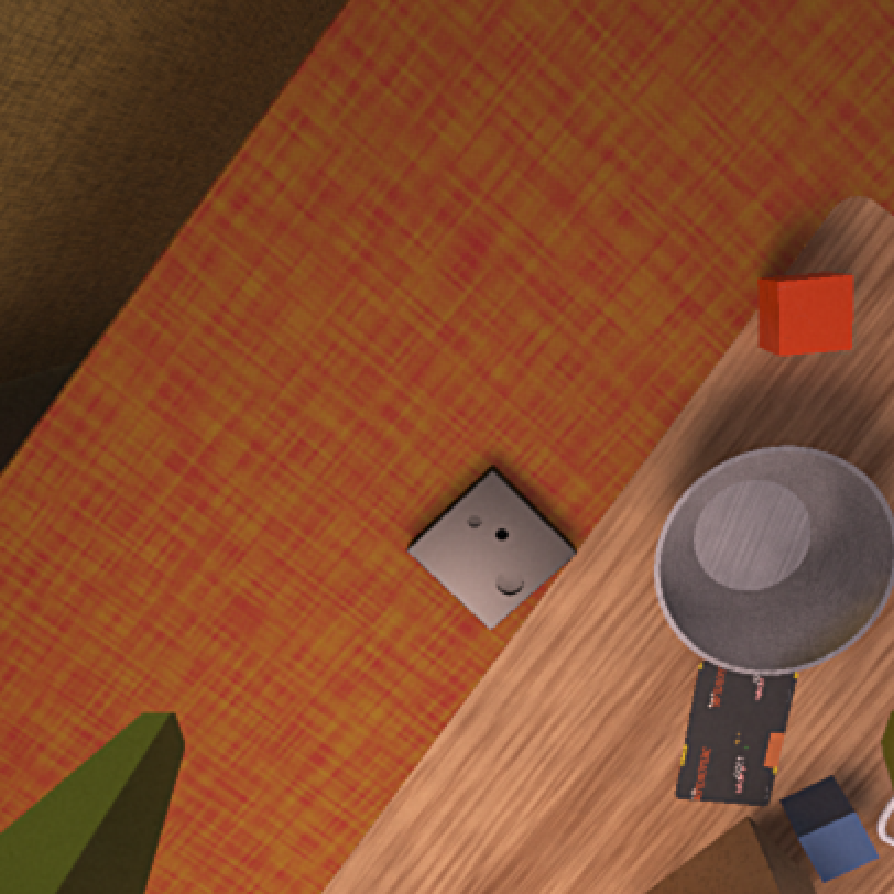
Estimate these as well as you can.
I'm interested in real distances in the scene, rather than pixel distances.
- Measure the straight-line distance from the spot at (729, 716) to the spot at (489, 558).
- 16.3 cm
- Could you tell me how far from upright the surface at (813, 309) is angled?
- 90 deg
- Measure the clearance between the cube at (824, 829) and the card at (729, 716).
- 0.5 cm
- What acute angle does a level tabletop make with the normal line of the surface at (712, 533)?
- 90 deg
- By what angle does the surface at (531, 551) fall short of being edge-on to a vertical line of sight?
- 90 deg
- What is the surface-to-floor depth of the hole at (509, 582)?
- 0.4 cm
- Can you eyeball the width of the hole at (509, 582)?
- 1.4 cm
